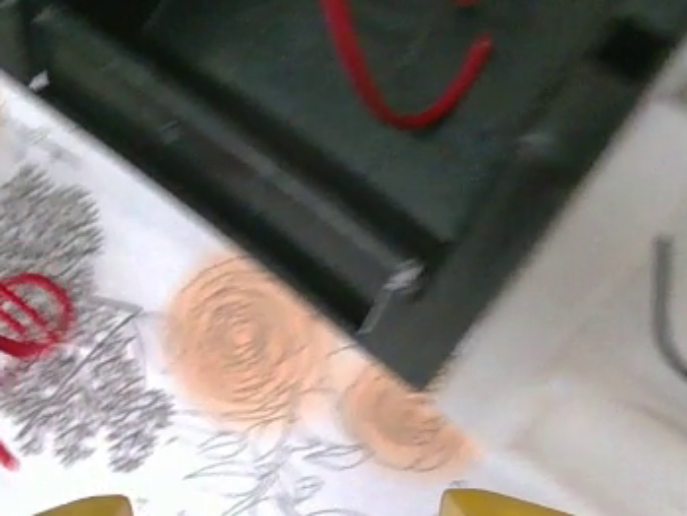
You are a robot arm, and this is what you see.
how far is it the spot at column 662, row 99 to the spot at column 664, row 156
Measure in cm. 0.7 centimeters
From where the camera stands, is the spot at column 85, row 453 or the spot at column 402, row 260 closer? the spot at column 402, row 260
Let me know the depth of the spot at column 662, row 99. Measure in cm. 9.3 centimeters
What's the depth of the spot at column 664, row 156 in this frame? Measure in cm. 9.3 centimeters
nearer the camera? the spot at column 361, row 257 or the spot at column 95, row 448 the spot at column 361, row 257
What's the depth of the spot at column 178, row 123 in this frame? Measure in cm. 14.4 centimeters
